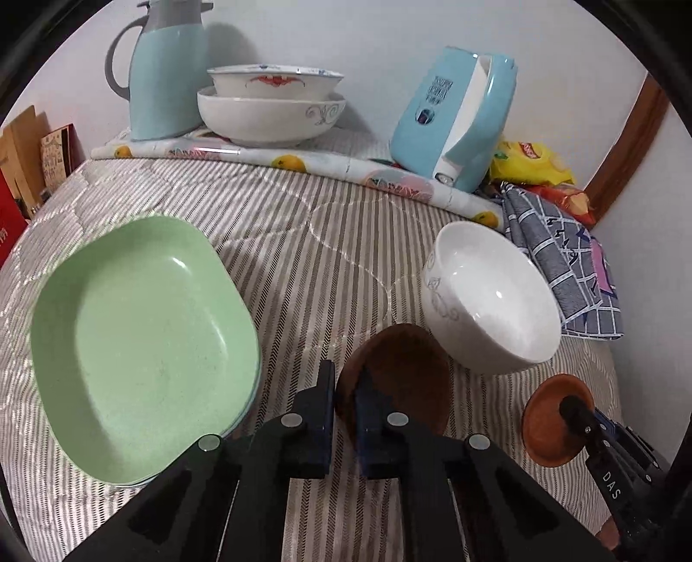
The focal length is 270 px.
Query: Not the pixel distance, the real one: how far is the darker brown dish near (402, 381) from pixel (482, 97)?
1: 13 cm
2: 54 cm
3: 7 cm
4: 27 cm
Result: 4
Query: Pixel (213, 215) is how far from pixel (469, 456)?
1: 74 cm
2: 25 cm
3: 14 cm
4: 43 cm
Result: 2
Query: Less than 6 cm from the camera: is that where the darker brown dish near (402, 381) is?
1: No
2: Yes
Result: 1
Query: Which is further off, pixel (456, 331) or pixel (405, 302)?
1: pixel (456, 331)
2: pixel (405, 302)
Result: 2
Query: Which is the far one, pixel (517, 244) or pixel (469, 456)?
1: pixel (469, 456)
2: pixel (517, 244)
Result: 2
Query: Need depth of pixel (482, 97) from the camera.
1: 8 cm
2: 26 cm
3: 12 cm
4: 18 cm
Result: 4
Query: distance from camera to pixel (526, 216)?
1: 38 cm
2: 24 cm
3: 15 cm
4: 10 cm
Result: 2
